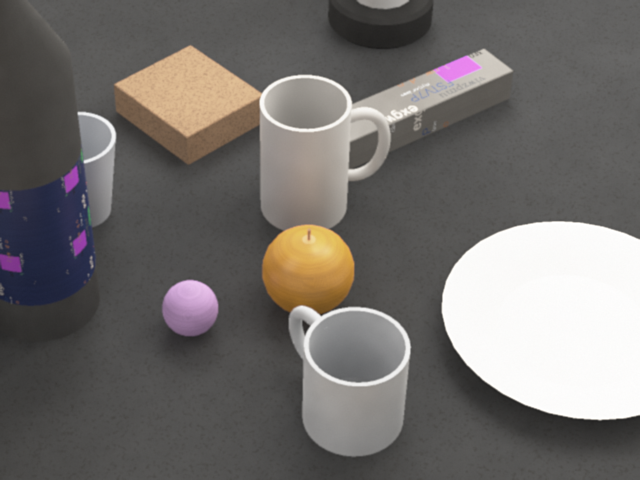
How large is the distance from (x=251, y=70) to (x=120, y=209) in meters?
0.23

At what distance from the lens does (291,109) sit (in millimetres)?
1167

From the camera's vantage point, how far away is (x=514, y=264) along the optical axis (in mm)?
1135

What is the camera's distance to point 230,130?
124.9 centimetres

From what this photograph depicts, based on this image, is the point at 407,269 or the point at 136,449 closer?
the point at 136,449

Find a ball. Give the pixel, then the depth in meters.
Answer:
[190,308], 1.055 meters

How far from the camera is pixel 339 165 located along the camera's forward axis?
1.14 meters

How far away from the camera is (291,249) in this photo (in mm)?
1065

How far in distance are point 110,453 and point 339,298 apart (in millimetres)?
212

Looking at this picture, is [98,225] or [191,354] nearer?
[191,354]

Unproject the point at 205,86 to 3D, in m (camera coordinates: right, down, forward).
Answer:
(-0.104, -0.139, 1.264)

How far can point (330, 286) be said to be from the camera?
106.4 cm

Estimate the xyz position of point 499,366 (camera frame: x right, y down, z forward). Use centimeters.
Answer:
(13.5, 9.5, 105.2)

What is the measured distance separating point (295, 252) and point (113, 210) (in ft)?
0.67

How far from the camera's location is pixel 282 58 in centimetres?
135.2

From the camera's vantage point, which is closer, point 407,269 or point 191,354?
point 191,354

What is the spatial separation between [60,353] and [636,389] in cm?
43.6

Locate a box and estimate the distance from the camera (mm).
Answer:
(431, 103), 1251 mm

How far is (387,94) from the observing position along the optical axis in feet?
4.13
